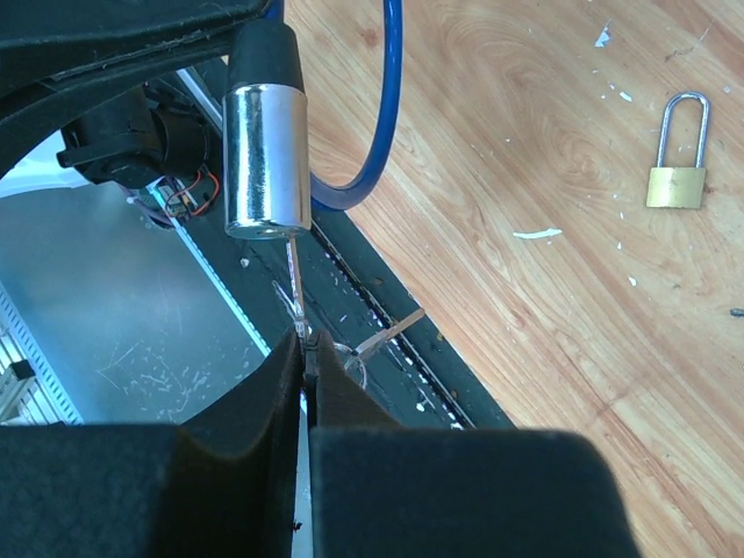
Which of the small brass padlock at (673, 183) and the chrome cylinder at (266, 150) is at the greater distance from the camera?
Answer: small brass padlock
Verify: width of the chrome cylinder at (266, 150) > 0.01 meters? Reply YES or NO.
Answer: YES
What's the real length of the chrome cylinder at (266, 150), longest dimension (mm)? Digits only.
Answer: 43
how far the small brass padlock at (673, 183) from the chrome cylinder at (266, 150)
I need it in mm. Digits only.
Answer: 298
